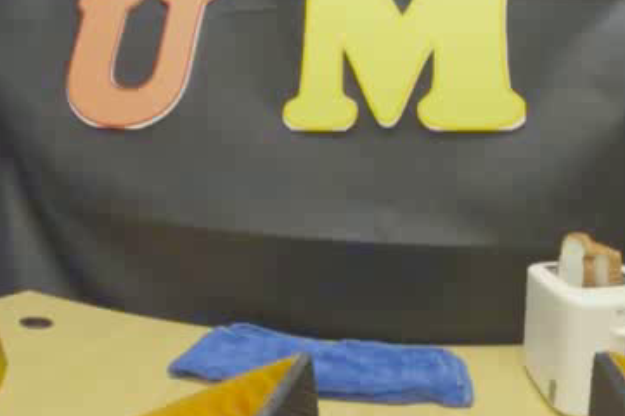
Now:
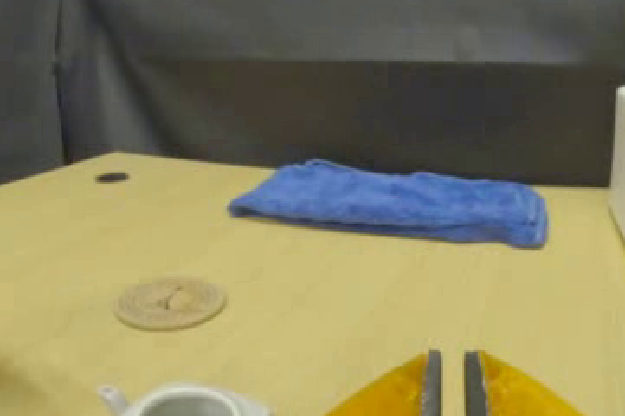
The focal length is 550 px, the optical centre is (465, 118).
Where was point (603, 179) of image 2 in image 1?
[517, 338]
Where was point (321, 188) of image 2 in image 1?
[255, 353]
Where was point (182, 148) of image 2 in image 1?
[97, 293]
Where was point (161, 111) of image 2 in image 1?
[74, 255]
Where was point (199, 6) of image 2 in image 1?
[117, 160]
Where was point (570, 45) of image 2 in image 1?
[482, 229]
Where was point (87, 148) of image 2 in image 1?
out of view
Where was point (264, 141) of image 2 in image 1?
[182, 294]
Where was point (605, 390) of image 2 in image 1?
out of view
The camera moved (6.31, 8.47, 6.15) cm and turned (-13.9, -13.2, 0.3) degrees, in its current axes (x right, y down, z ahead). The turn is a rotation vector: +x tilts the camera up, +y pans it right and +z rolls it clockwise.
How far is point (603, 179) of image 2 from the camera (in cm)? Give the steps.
Same point in image 1: (517, 338)
Lens distortion: too large to triangulate
Depth: about 70.4 cm
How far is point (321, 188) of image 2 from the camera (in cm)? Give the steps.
Same point in image 1: (255, 353)
Lens distortion: too large to triangulate
Depth: about 65.6 cm
